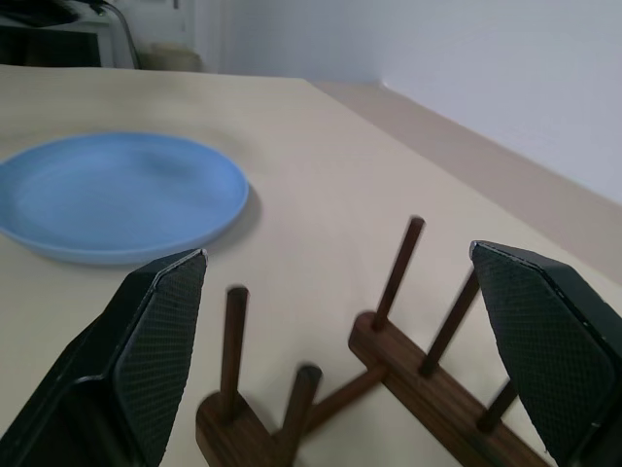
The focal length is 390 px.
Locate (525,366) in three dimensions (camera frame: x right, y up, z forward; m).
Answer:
(0.046, -0.028, 0.079)

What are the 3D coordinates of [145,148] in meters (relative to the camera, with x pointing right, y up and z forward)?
(-0.159, 0.084, 0.378)

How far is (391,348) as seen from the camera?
21.5 cm

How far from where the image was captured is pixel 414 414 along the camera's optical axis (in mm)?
200

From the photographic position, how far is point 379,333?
0.733 ft

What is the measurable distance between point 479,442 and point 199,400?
0.136 m

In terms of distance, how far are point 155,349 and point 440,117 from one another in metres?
0.762

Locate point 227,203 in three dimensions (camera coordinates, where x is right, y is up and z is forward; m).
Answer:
(-0.067, 0.025, 0.328)

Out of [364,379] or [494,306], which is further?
[364,379]

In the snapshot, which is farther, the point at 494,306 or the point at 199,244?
the point at 199,244

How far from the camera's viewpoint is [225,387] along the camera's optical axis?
0.158m

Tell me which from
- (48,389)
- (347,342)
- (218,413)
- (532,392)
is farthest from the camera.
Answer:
(347,342)

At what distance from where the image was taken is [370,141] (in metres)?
0.551

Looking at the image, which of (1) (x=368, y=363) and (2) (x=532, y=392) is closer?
(2) (x=532, y=392)

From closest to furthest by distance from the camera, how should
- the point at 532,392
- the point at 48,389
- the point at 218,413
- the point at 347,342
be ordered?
the point at 48,389, the point at 532,392, the point at 218,413, the point at 347,342

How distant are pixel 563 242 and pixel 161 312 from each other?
0.425 metres

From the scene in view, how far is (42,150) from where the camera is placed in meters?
0.326

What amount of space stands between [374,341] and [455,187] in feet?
0.998

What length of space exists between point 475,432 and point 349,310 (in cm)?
10.2

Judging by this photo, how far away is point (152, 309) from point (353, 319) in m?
0.197

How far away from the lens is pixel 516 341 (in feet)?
0.270

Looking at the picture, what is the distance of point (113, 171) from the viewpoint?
0.349 m

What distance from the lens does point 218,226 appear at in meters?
0.275
